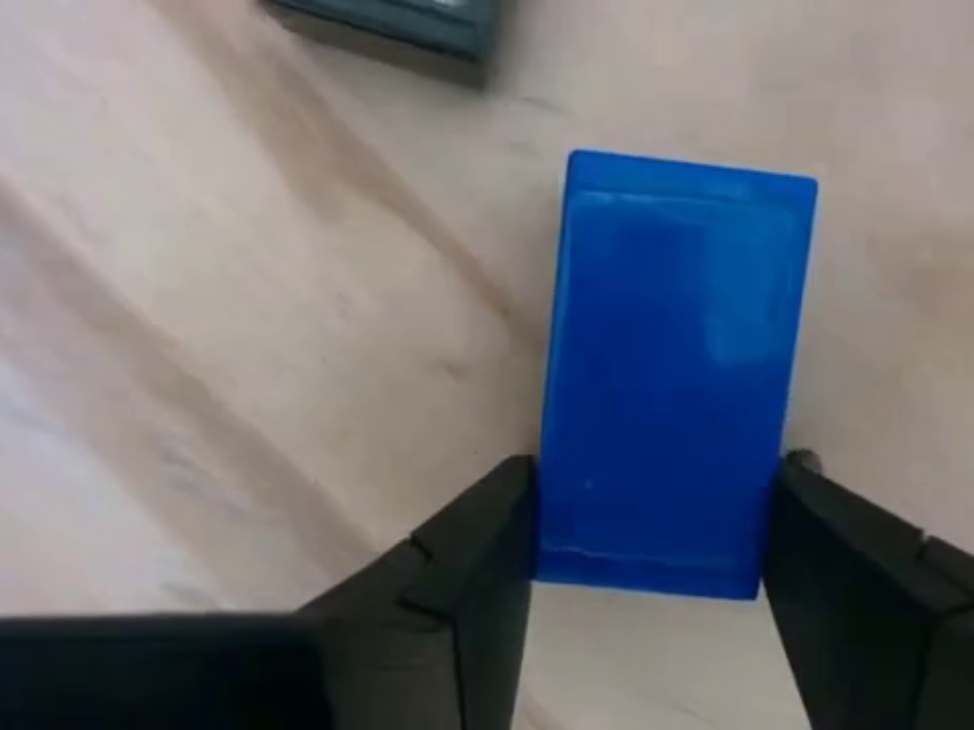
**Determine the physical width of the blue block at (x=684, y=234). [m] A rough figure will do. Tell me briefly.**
The true width of the blue block at (x=684, y=234) is 0.03 metres.

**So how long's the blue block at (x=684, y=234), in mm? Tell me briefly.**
The real-world length of the blue block at (x=684, y=234) comes to approximately 61 millimetres.

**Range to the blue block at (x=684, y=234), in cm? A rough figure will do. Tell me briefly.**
Looking through the camera, the blue block at (x=684, y=234) is about 9 centimetres away.

